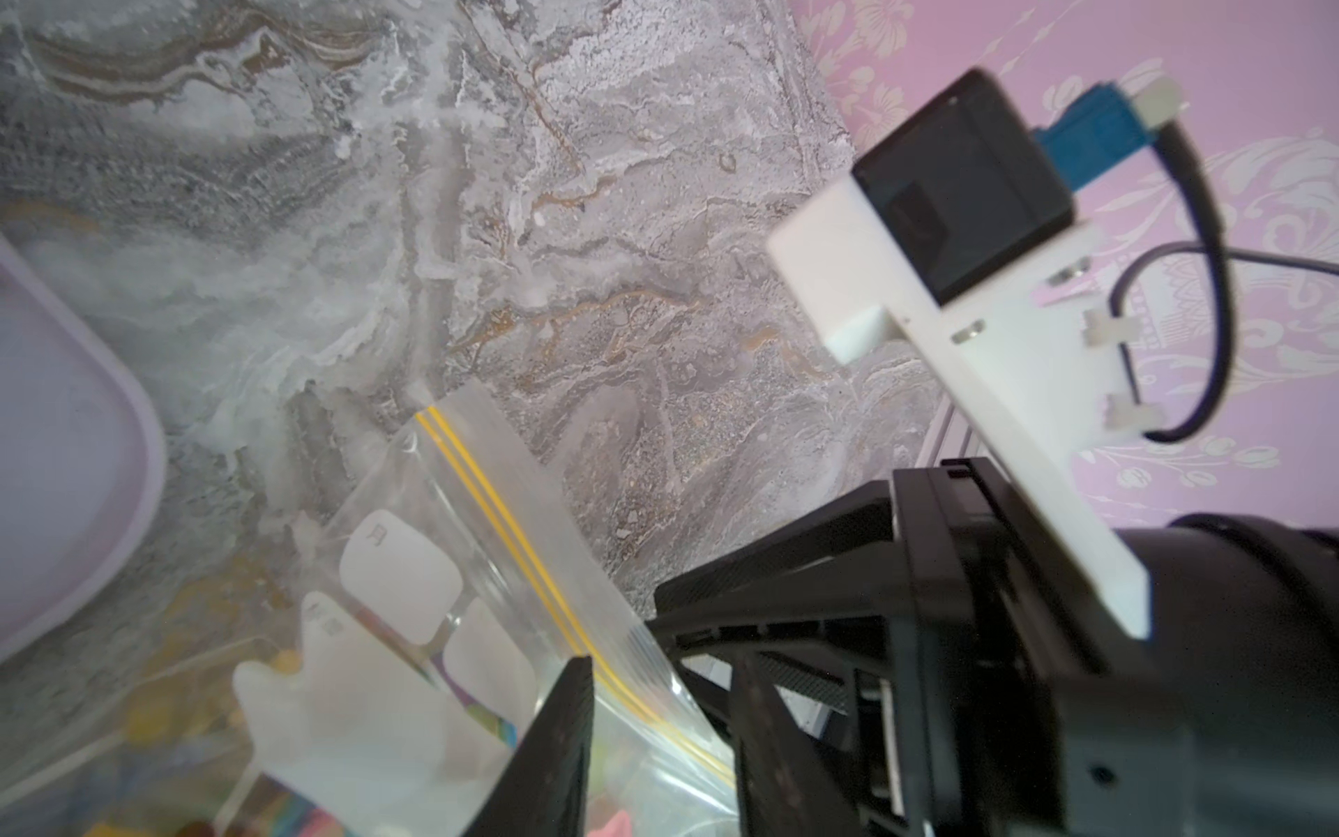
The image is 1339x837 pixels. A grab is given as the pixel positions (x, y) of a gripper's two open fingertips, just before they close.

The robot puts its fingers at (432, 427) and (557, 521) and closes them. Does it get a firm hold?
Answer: No

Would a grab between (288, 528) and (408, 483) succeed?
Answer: No

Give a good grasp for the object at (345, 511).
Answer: [[305, 477], [400, 527]]

